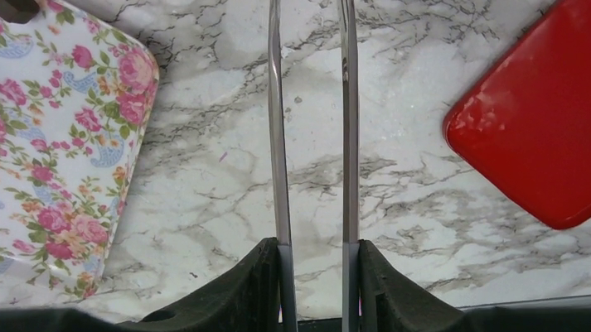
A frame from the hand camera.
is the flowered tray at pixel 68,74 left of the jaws Yes
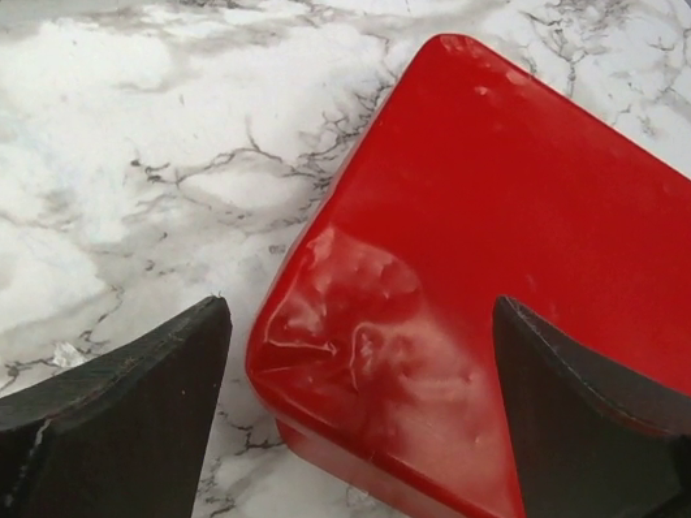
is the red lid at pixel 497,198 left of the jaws No
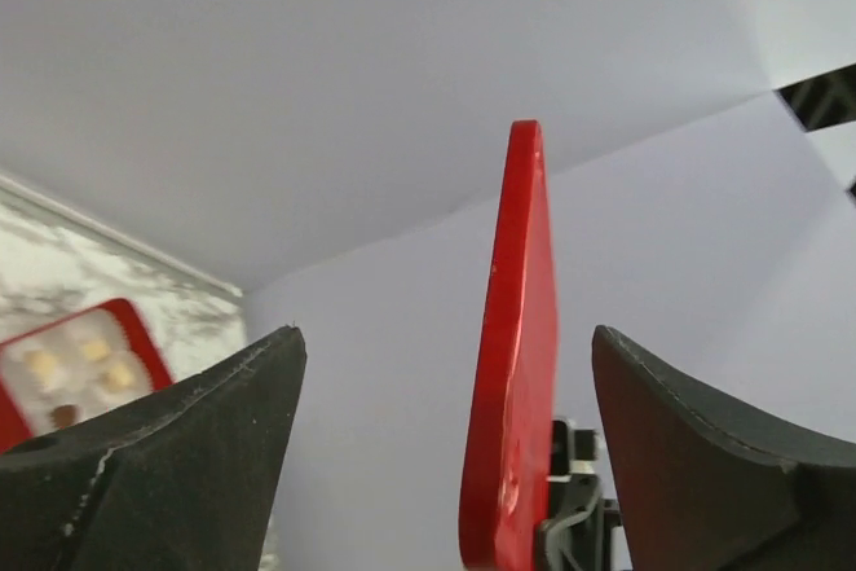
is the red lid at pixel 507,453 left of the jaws No
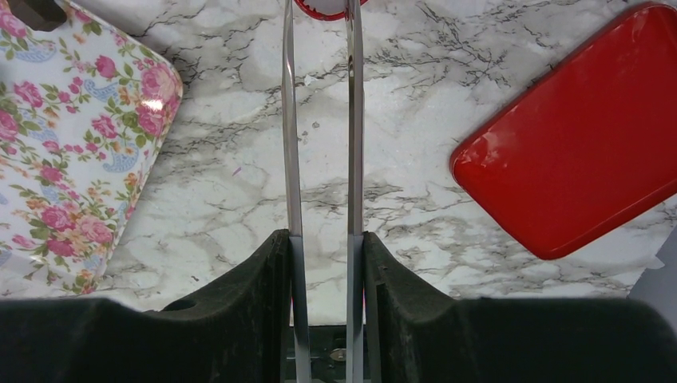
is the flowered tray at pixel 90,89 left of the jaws Yes
